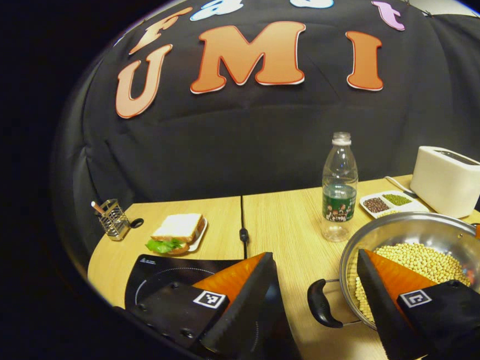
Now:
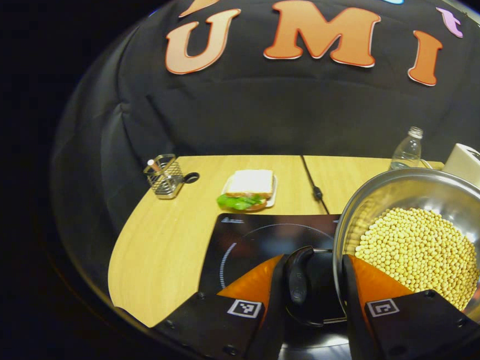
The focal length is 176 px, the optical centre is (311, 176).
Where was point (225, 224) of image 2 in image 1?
[141, 264]
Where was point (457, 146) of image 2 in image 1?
[421, 149]
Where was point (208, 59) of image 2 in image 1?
[146, 101]
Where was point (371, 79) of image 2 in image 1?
[305, 96]
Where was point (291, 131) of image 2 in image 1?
[229, 168]
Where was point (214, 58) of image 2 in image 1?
[150, 100]
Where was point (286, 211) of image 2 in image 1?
[210, 256]
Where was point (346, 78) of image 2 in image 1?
[277, 101]
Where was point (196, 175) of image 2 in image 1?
[141, 221]
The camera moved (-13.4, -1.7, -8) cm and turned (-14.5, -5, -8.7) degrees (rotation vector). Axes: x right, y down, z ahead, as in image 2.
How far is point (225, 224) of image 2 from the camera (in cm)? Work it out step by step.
Same point in image 1: (141, 264)
Lens distortion: too large to triangulate
Depth by eye ~ 28.9 cm
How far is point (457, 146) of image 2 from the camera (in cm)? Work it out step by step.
Same point in image 1: (421, 149)
Lens distortion: too large to triangulate
Depth by eye ~ 46.5 cm
